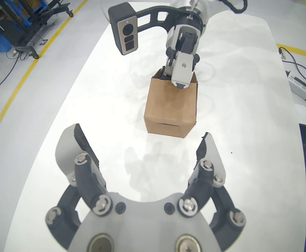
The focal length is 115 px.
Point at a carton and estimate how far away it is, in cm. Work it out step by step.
Pixel: (171, 107)
Endpoints: (146, 100), (196, 106)
Size in the image = sqrt((196 - 146)**2 + (106 - 100)**2) = 50 px
Actual size ~ 8.0 cm
Distance = focal length * actual size / size in the image = 115 * 8.0 / 50 = 18.4 cm
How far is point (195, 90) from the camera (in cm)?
19.0
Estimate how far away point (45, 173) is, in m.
0.239
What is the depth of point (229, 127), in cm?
24.9
